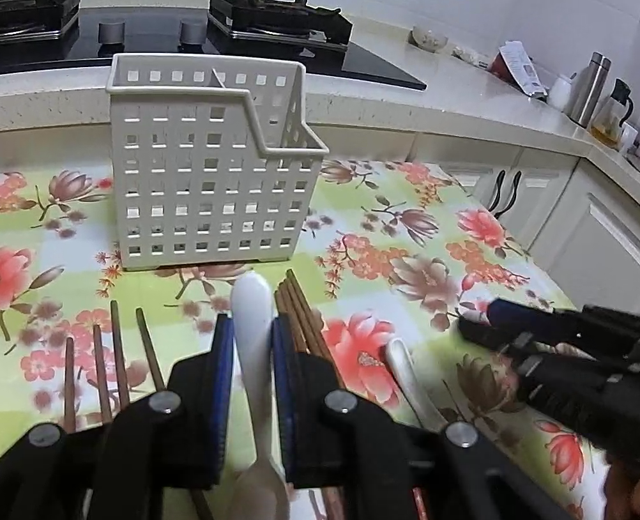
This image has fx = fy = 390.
Q1. Pixel (391, 74) and pixel (220, 285): which of them is farther from the lens? Answer in JSON.
A1. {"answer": "pixel (391, 74)"}

Q2. Could you check if pixel (244, 181) is closer to the camera than 10 cm? Answer in JSON.
A2. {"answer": false}

Q3. Depth of pixel (269, 38) from the viewer in cm? Answer in JSON.
A3. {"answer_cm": 54.0}

Q4. What's nearer the camera in this picture, pixel (124, 182) or pixel (501, 114)? Answer in JSON.
A4. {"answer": "pixel (124, 182)"}

Q5. Depth estimate for pixel (455, 73), please. Give it in cm. Answer in JSON.
A5. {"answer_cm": 82.4}

Q6. what is distance between pixel (501, 114) and pixel (269, 38)
Give it in cm. Answer in JSON.
A6. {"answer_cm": 41.8}

